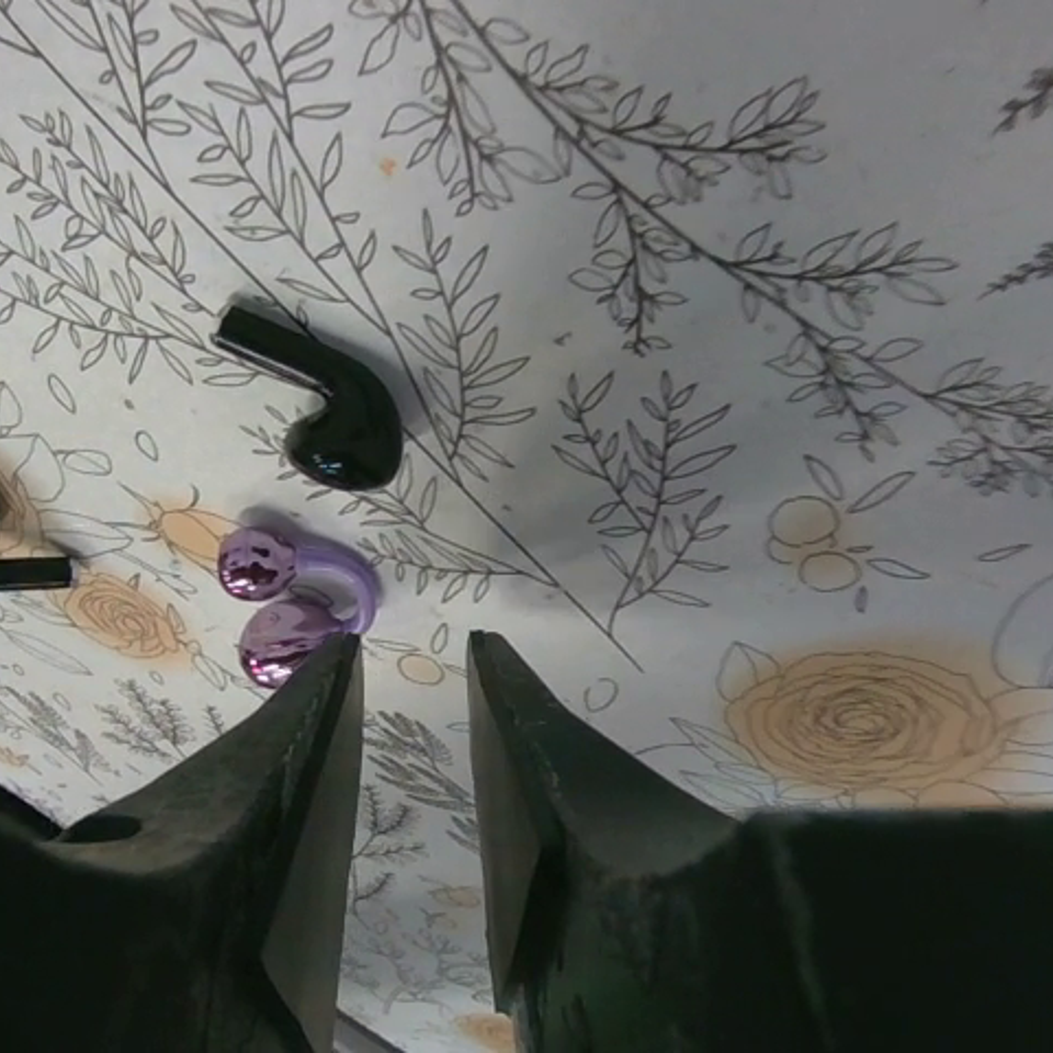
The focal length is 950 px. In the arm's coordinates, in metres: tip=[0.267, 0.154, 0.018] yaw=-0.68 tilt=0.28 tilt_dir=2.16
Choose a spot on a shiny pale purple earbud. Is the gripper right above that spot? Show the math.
Shiny pale purple earbud: pixel (264, 560)
Going straight down, the gripper lands at: (439, 579)
Gap right in the picture ≈ -0.029 m
Gap up in the picture ≈ 0.002 m
Picture right, in the arm's axes = (cos(yaw), sin(yaw)) = (cos(-0.68), sin(-0.68)) = (0.778, -0.629)
Picture up, in the arm's axes = (-sin(yaw), cos(yaw)) = (0.629, 0.778)
Move = gap right × picture right + gap up × picture up = -0.029 × (0.778, -0.629) + 0.002 × (0.629, 0.778) = (-0.021, 0.020) m
Goal = tip + move = (0.267, 0.154) + (-0.021, 0.020) = (0.246, 0.174) m
Length of the move = √((-0.021)² + 0.020²) = 0.029 m
Lined up (within 0.02 m)? 0.029 ≥ 0.02, so no
